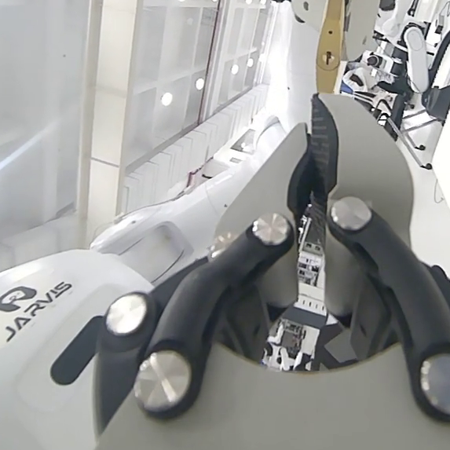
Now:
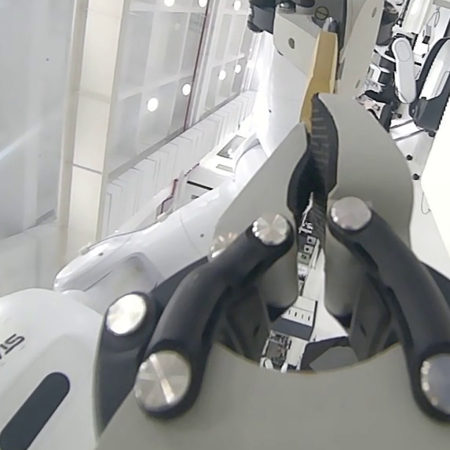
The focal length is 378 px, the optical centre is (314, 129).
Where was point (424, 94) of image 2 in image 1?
[436, 83]
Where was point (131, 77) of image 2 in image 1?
[145, 71]
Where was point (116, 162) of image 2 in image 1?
[133, 156]
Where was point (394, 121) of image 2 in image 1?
[407, 111]
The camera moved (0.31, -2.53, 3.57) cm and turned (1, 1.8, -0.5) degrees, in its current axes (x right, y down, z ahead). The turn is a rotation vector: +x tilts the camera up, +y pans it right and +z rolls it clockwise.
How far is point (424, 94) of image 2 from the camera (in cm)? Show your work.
In image 1: (436, 83)
Lens distortion: small
With the camera's turn undone = (436, 83) rotated by (-1, -1.8, 0.5) degrees = (423, 91)
Disparity in y = 91 - 94 = -3 px, too small to triangulate
Depth by eye ~ 295.4 cm
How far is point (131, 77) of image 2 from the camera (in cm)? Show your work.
In image 1: (145, 71)
Lens distortion: small
With the camera's turn undone = (145, 71) rotated by (-1, -1.8, 0.5) degrees = (131, 75)
Disparity in y = 75 - 77 = -2 px, too small to triangulate
Depth by eye ~ 438.9 cm
